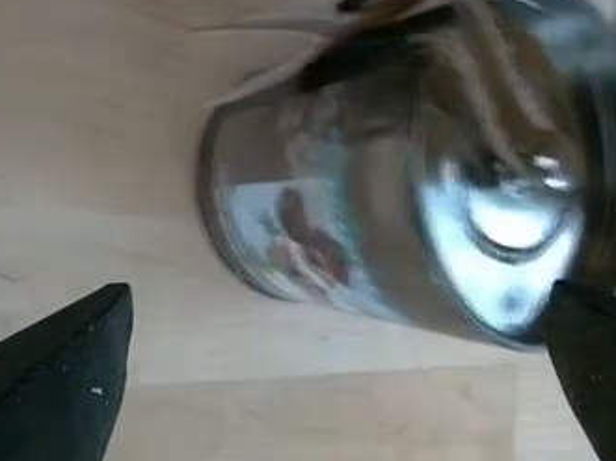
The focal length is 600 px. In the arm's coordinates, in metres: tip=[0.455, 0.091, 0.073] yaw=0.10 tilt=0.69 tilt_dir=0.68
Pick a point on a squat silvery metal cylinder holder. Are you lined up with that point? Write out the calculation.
Squat silvery metal cylinder holder: pixel (425, 160)
Going straight down, the gripper lands at: (165, 265)
Gap right in the picture ≈ 0.011 m
Gap up in the picture ≈ 0.025 m
Picture right, in the arm's axes = (cos(yaw), sin(yaw)) = (cos(0.10), sin(0.10)) = (0.995, 0.100)
Picture up, in the arm's axes = (-sin(yaw), cos(yaw)) = (-0.100, 0.995)
Move = gap right × picture right + gap up × picture up = 0.011 × (0.995, 0.100) + 0.025 × (-0.100, 0.995) = (0.008, 0.026) m
New position = tip + move = (0.455, 0.091) + (0.008, 0.026) = (0.463, 0.117) m
Length of the move = √(0.008² + 0.026²) = 0.027 m
Lined up (within 0.02 m)? 0.027 ≥ 0.02, so no
